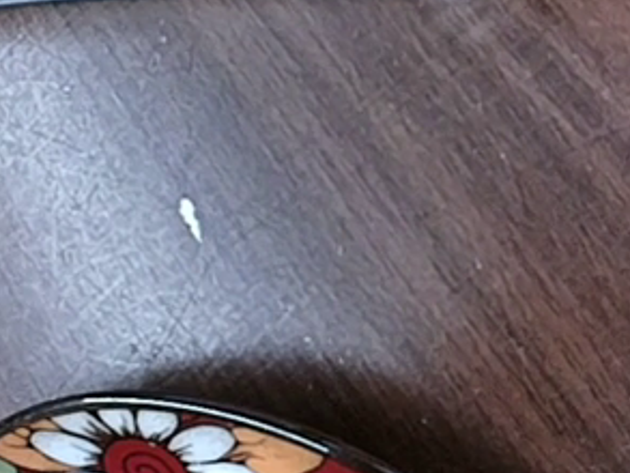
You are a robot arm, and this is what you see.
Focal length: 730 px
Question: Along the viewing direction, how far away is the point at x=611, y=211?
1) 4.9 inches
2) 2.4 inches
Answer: 1

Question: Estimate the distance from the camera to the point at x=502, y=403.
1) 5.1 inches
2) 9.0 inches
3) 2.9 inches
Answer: 1

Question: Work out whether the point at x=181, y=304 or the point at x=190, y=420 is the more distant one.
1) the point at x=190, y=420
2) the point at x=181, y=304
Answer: 2

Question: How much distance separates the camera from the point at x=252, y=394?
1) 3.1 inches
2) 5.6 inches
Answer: 2

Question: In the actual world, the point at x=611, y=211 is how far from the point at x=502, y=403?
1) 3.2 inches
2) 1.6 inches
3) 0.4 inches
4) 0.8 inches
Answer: 2

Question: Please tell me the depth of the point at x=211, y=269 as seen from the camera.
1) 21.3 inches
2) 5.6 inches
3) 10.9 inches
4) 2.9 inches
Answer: 2

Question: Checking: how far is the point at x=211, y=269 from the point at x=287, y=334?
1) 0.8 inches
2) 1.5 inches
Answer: 1

